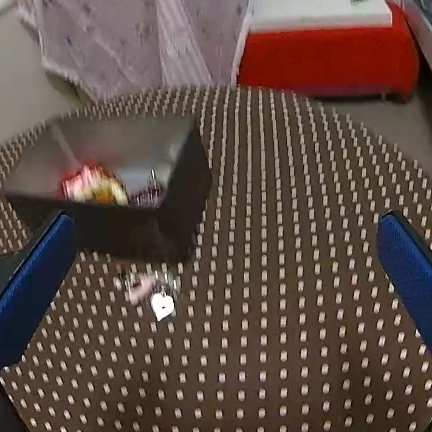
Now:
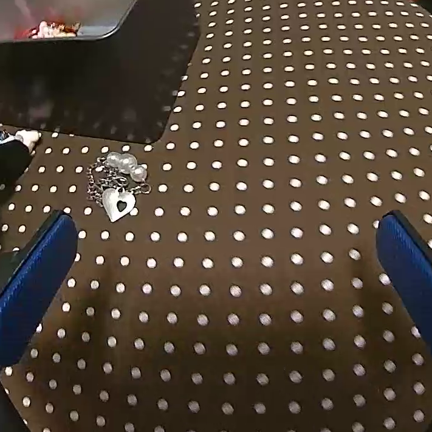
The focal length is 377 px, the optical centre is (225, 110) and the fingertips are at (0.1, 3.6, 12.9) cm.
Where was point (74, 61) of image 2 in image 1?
[127, 218]
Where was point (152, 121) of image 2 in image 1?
[183, 248]
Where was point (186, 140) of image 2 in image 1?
[210, 264]
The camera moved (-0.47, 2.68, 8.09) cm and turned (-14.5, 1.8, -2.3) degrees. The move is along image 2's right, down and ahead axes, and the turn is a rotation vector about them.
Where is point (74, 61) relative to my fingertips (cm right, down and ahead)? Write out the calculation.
Same point in image 1: (127, 218)
Lens distortion: too large to triangulate
Estimated depth ≈ 14.8 cm
Right of the camera ≈ -6.3 cm
Down from the camera ≈ -2.0 cm
Offset = (right, down, depth) − fingertips = (-6.3, -2.0, 14.8) − (0.1, 3.6, 12.9) = (-6.4, -5.6, 1.9) cm
Between the fingers? no
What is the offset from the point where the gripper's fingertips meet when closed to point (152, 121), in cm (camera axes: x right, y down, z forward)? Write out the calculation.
Same point in image 1: (183, 248)
Lens distortion: too large to triangulate
Estimated depth ≈ 18.3 cm
Right of the camera = (x − centre x) × depth ÷ focal length = (152 − 225) × 18.3 ÷ 377 = -3.5 cm
Down from the camera = (y − centre y) × depth ÷ focal length = (121 − 110) × 18.3 ÷ 377 = 0.5 cm
Offset = (right, down, depth) − fingertips = (-3.5, 0.5, 18.3) − (0.1, 3.6, 12.9) = (-3.6, -3.1, 5.4) cm
Between the fingers? no
